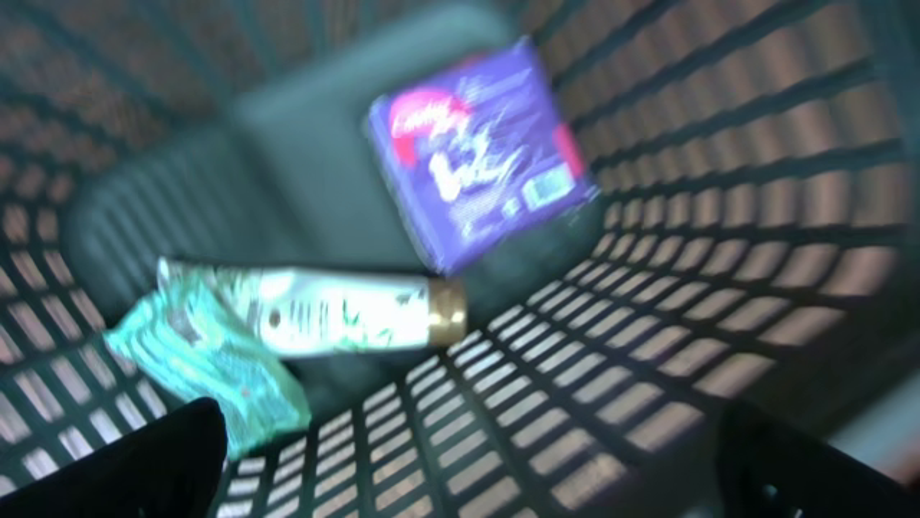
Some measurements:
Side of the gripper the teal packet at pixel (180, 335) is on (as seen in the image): left
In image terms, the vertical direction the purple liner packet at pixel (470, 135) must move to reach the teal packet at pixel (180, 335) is down.
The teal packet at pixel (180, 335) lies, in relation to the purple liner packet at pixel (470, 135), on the left side of it in the image.
